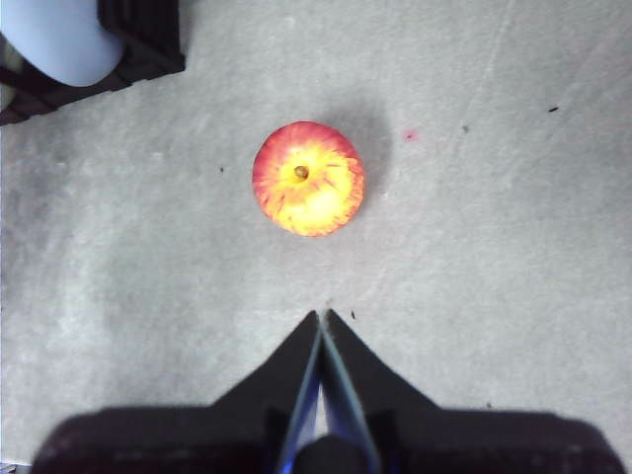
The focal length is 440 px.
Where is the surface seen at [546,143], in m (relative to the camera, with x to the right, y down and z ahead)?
(0.139, -0.058, 0.280)

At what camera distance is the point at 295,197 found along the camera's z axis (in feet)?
0.904

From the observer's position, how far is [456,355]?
292 millimetres

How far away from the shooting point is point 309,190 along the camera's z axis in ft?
0.898

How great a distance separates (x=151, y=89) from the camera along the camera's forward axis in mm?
414

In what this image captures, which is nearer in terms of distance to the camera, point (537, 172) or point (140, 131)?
point (537, 172)

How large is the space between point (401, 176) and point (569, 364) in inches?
6.21

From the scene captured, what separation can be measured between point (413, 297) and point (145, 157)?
0.899 feet

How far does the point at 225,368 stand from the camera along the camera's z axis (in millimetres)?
361

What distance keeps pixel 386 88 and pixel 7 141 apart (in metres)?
0.431

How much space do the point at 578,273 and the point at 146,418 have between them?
27.4 centimetres

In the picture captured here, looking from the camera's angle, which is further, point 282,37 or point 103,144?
point 103,144

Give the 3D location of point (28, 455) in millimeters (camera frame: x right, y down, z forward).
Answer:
(-296, 221, 443)

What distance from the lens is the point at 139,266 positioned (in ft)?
1.326

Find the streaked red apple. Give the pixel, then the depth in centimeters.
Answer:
[307, 178], 27.6 centimeters

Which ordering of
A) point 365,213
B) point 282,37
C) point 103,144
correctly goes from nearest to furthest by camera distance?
point 365,213
point 282,37
point 103,144

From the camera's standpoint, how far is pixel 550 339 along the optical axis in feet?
0.890

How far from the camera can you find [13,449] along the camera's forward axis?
0.453 m
